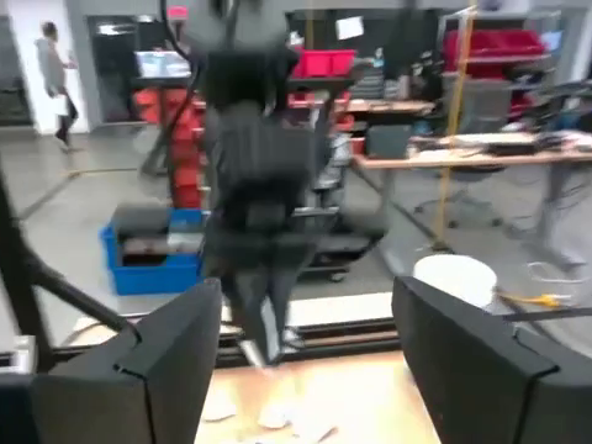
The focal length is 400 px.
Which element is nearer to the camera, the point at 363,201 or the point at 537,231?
the point at 537,231

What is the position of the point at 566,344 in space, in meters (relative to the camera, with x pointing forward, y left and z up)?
(2.063, -1.336, -0.609)

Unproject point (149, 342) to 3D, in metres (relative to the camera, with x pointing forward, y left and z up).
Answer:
(0.066, 0.025, -0.020)

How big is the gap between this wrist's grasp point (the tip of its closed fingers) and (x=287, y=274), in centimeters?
15.7

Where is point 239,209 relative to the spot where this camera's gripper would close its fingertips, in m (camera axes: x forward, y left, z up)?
(0.142, 0.038, 0.027)

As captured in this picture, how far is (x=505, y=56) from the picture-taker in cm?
432.7

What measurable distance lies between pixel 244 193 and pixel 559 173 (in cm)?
294.8

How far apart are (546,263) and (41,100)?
572.4 centimetres

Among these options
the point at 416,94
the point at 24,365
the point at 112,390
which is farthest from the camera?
the point at 416,94

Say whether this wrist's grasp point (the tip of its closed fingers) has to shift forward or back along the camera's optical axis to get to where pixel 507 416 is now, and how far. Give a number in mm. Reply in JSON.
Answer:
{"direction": "back", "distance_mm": 44}

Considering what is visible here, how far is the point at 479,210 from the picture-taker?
3.702 metres

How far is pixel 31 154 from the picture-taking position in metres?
4.924

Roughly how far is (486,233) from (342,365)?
2.920 meters

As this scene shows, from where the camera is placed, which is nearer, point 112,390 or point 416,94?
point 112,390

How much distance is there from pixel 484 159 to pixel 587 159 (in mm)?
673

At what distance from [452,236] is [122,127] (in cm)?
448.5

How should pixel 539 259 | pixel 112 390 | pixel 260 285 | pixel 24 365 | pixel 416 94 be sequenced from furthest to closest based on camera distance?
pixel 416 94 > pixel 539 259 > pixel 24 365 > pixel 260 285 > pixel 112 390

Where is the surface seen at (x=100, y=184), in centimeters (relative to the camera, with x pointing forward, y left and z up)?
(405.4, 206.4, 39.7)

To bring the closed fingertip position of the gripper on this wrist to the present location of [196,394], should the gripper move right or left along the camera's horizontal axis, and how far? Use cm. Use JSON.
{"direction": "left", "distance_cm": 2.3}

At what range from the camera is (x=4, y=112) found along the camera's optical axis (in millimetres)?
4882

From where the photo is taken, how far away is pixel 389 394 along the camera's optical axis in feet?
2.162

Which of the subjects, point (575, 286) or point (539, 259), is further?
point (539, 259)

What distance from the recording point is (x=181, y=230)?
0.826 ft

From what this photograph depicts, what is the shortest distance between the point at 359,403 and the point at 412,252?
2.405m

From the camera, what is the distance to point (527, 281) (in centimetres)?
259.4

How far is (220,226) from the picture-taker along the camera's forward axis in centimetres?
25.5

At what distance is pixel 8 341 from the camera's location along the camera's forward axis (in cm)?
186.9
